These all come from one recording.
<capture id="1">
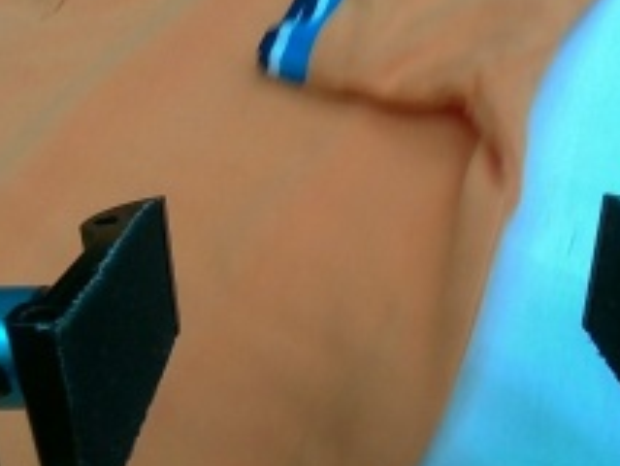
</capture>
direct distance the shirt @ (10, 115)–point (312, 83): 9.9 cm
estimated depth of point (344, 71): 18.4 cm
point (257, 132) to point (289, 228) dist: 3.7 cm
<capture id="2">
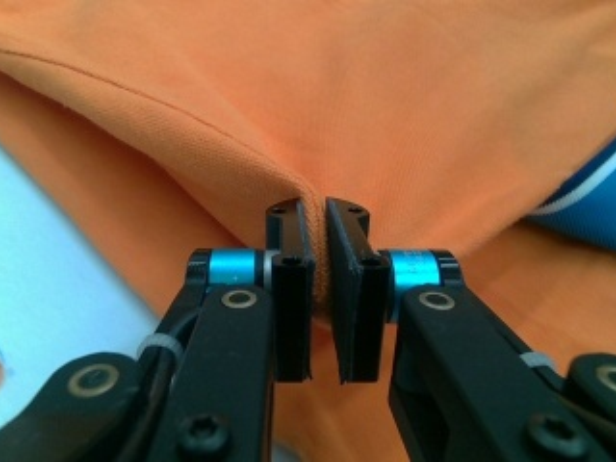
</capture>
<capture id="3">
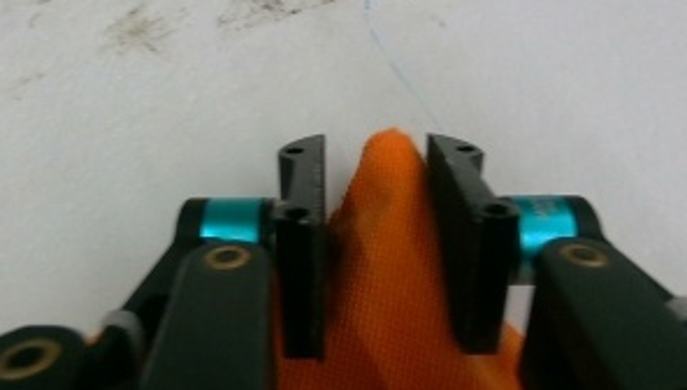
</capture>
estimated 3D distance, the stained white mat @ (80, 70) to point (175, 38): 2.7 cm
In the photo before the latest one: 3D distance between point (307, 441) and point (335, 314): 3.0 cm
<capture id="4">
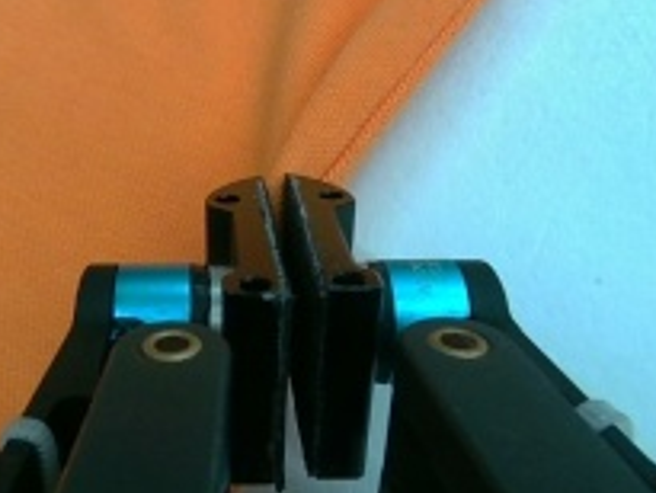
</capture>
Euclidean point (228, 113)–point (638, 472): 9.9 cm
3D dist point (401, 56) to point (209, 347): 8.5 cm
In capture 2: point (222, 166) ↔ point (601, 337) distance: 12.4 cm
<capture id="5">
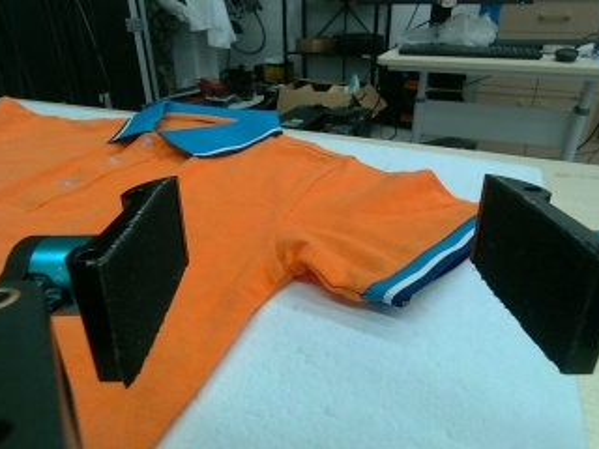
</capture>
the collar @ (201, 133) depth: 39.7 cm
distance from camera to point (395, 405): 15.3 cm
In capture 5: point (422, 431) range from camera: 14.3 cm
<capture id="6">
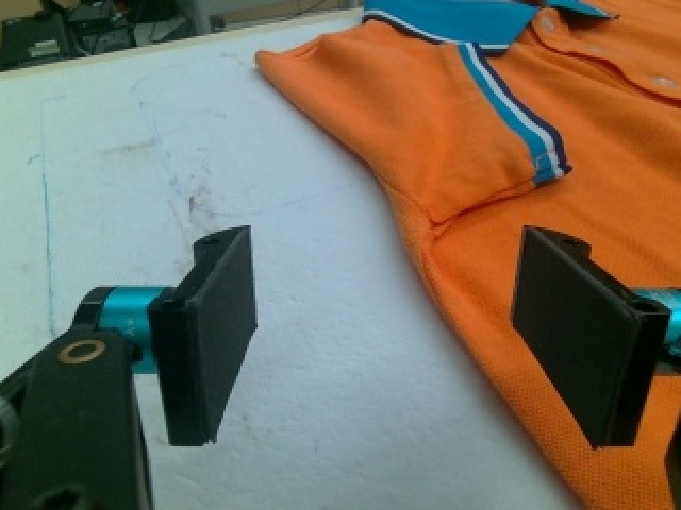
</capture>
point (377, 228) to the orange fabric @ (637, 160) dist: 13.0 cm
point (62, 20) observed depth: 136.2 cm
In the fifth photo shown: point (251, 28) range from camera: 305.8 cm
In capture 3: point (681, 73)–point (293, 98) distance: 10.0 cm
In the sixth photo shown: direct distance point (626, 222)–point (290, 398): 14.7 cm
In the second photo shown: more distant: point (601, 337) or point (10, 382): point (601, 337)
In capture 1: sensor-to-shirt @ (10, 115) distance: 20.9 cm
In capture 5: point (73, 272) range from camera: 6.8 cm
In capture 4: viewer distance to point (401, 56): 13.8 cm
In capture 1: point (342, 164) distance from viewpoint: 16.9 cm
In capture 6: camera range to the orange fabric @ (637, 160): 21.2 cm
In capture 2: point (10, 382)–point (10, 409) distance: 0.7 cm
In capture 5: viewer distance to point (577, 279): 7.6 cm
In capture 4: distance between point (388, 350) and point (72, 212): 7.7 cm
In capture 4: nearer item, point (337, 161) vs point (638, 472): point (638, 472)
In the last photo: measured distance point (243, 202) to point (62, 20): 155.2 cm
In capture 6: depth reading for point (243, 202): 20.0 cm
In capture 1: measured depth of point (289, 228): 16.0 cm
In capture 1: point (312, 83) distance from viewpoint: 18.8 cm
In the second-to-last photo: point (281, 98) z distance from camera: 249.8 cm
